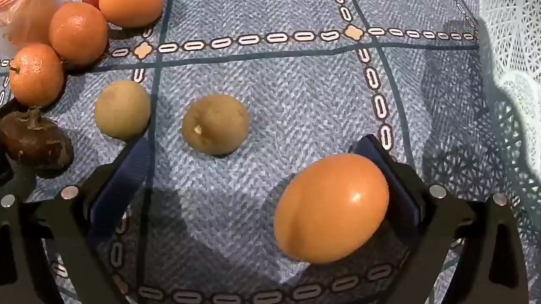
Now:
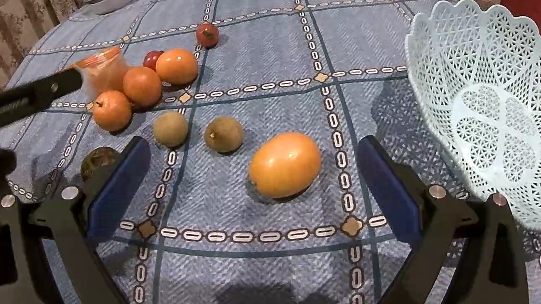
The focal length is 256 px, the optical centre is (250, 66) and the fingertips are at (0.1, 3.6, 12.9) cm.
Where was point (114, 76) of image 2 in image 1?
[36, 21]
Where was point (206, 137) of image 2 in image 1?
[185, 129]
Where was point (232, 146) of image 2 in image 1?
[230, 146]
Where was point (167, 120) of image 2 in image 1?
[117, 97]
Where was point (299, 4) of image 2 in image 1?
out of view
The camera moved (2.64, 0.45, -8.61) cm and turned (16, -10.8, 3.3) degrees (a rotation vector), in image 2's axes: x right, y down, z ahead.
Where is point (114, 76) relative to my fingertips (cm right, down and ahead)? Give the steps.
Match in image 1: (36, 21)
Lens distortion: too large to triangulate
Depth ≈ 21.5 cm
Right of the camera ≈ -12.7 cm
Down from the camera ≈ 0.9 cm
From the fingertips = (right, down, depth) - fingertips = (-12.7, 0.9, 21.5) - (0.1, 3.6, 12.9) = (-12.8, -2.7, 8.6) cm
Is that point where the fingertips would close? no
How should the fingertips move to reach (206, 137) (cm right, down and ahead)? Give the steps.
Match in image 1: (185, 129)
Lens distortion: small
Corrected for the turn = (185, 129) rotated by (-16, 10.8, -3.3) degrees = (236, 212)
Disparity in y = 212 - 137 = 75 px
Pixels from centre = 212 - 66 = 146 px
Depth = (focal length * move down - pixels from centre * move ahead) / disparity = (256 * 0.45 - 146 * (-8.61)) / 75 = (115.2 - (-1257.06)) / 75 = 1372.26 / 75 = 18.3 cm
Right of the camera ≈ -3.3 cm
Down from the camera ≈ 5.3 cm
From the fingertips = (right, down, depth) - fingertips = (-3.3, 5.3, 18.3) - (0.1, 3.6, 12.9) = (-3.4, 1.7, 5.4) cm
Is that point where the fingertips would close? no
